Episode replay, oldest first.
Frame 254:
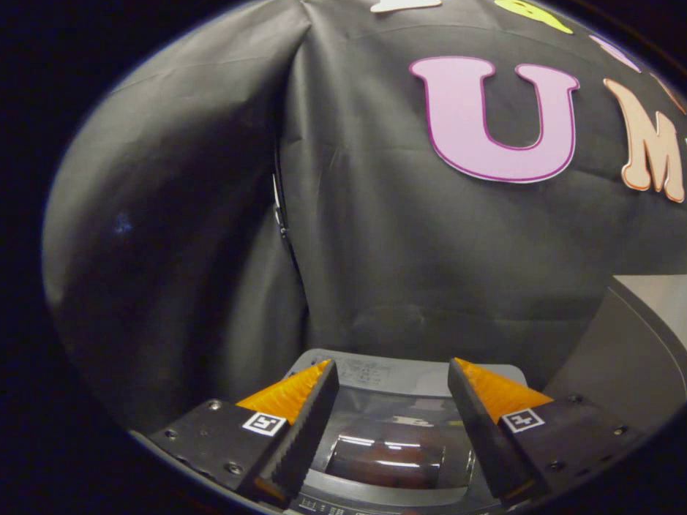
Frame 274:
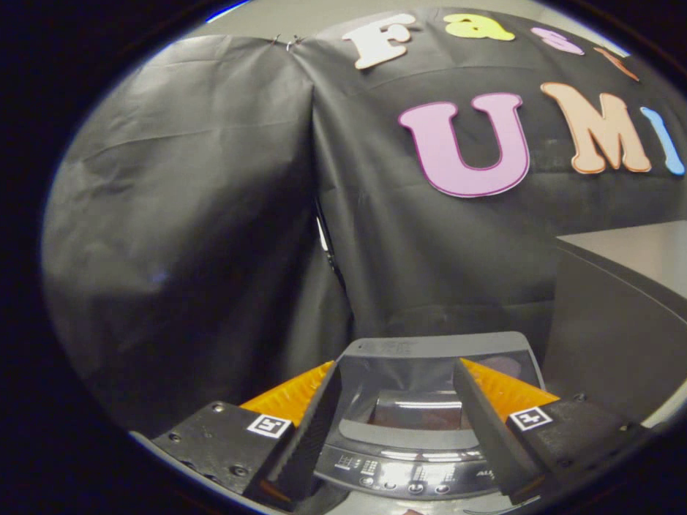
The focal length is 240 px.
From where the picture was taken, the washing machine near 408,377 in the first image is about 30 cm away.
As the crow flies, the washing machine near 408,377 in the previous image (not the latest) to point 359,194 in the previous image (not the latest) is 36 cm.
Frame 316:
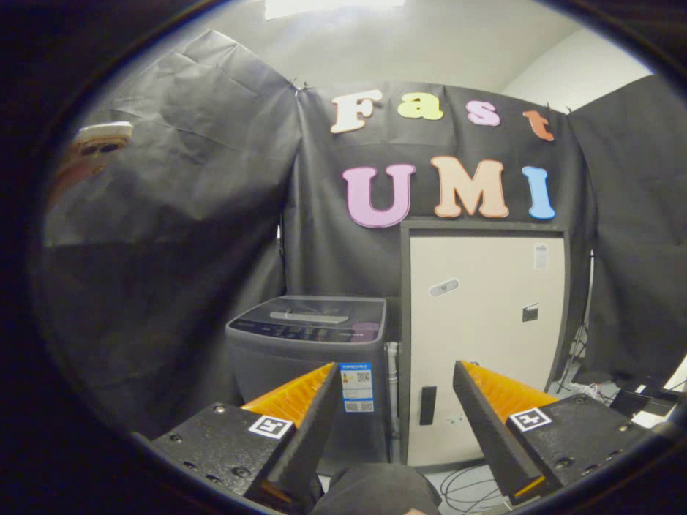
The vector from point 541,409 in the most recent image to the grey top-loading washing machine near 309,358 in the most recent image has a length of 43 cm.
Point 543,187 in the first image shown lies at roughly 28 cm from the camera.
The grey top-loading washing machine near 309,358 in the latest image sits 43 cm from the camera.
